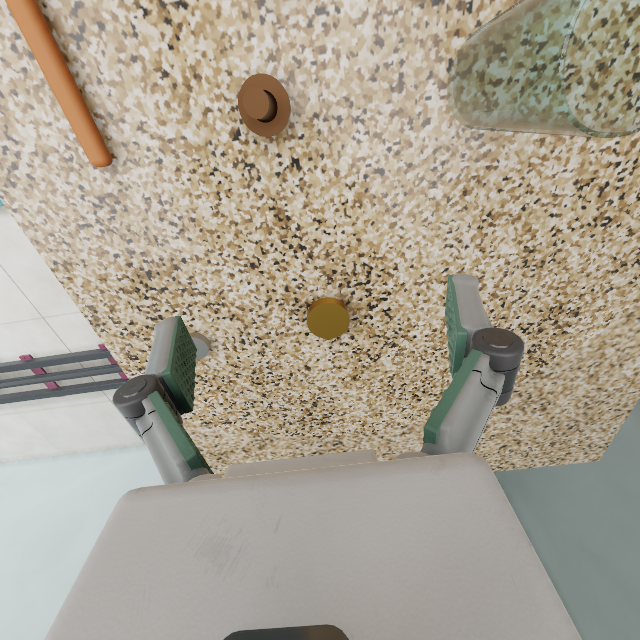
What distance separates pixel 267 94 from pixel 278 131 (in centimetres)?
3.6

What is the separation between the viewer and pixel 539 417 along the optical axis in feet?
1.582

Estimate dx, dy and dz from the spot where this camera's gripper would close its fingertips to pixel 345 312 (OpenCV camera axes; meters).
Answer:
(0.033, -0.006, 0.188)

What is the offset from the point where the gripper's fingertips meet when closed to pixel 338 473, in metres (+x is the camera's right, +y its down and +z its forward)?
(0.007, 0.033, -0.101)

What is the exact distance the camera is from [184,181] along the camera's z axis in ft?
0.914

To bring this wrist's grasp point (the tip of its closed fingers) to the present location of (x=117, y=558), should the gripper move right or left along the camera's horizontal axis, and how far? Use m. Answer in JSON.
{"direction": "left", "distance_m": 0.032}

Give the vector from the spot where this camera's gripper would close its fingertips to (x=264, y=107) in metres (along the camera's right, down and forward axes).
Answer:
(-0.036, -0.146, 0.047)

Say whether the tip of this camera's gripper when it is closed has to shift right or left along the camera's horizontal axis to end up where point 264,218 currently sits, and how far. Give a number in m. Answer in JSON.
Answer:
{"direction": "left", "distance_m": 0.053}

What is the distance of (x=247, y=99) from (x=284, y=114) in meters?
0.047

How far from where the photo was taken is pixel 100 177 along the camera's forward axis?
0.275 meters

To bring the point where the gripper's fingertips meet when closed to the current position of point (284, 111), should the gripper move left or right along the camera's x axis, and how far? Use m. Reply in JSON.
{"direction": "left", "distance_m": 0.026}

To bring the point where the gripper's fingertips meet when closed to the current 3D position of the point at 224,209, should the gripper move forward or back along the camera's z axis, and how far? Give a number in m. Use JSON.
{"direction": "forward", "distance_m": 0.135}

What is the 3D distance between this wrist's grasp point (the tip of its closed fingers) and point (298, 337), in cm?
22.7

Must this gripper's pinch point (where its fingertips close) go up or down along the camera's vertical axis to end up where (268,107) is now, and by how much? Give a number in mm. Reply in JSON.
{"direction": "up", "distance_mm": 146}

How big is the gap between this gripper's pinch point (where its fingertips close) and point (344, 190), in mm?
179

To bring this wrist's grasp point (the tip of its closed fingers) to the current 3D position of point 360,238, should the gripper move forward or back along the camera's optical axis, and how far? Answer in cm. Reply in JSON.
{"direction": "forward", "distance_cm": 15.4}

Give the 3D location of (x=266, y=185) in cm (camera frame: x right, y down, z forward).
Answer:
(-5.2, -13.0, 28.2)

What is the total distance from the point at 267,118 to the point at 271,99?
0.043 feet

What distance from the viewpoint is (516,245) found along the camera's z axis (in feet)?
1.049

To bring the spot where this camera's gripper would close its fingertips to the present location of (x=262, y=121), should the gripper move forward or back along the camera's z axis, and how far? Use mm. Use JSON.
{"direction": "forward", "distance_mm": 85}
